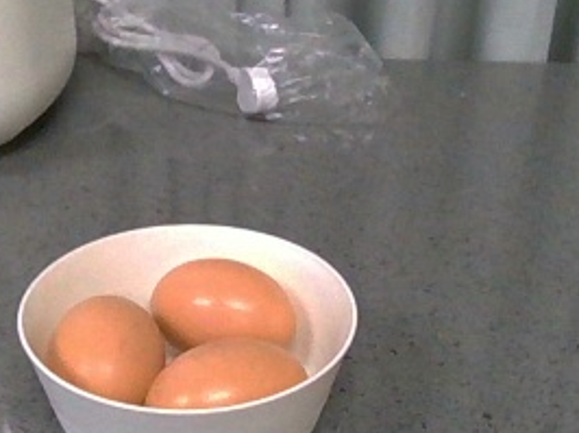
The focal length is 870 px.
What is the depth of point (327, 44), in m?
0.585
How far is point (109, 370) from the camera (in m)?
0.287
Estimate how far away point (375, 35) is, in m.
0.722
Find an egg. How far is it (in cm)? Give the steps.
Location: (225, 370)
Endpoints: (150, 387), (295, 358)
Apparent size = sqrt((295 - 150)^2 + (387 - 358)^2) = 148 px
True size ≈ 4.9 cm
Distance from the camera = focal length * true size / apparent size = 870 * 4.9 / 148 = 28.8 cm
